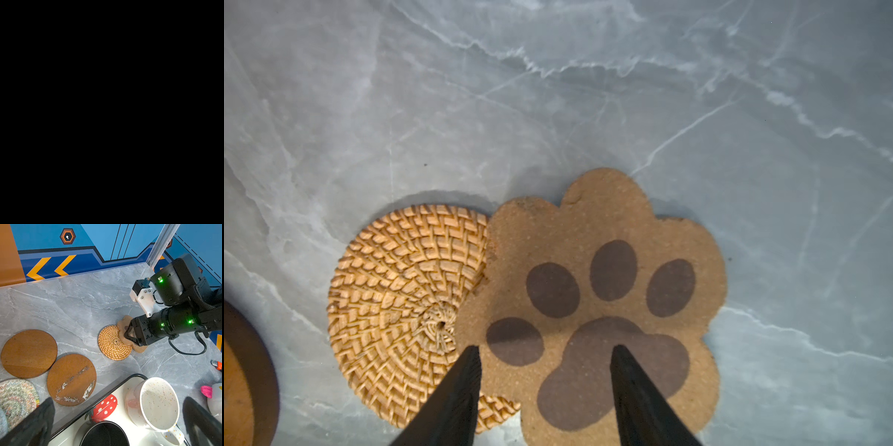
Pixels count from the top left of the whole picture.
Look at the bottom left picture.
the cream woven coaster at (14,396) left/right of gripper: Left
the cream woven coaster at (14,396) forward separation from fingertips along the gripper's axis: 12 cm
